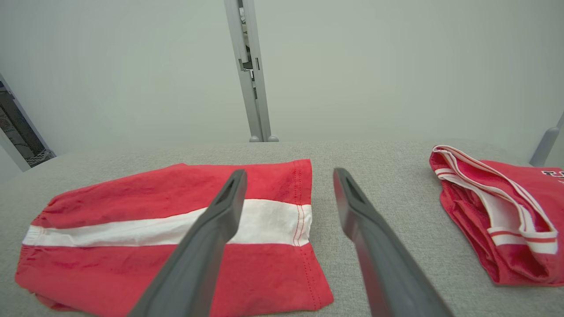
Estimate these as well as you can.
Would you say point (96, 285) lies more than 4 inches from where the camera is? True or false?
True

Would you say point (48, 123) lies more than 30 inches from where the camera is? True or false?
True

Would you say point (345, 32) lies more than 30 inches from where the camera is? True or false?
False

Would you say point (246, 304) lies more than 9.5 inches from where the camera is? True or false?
False

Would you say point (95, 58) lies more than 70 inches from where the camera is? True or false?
False

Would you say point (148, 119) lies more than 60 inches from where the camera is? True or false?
False

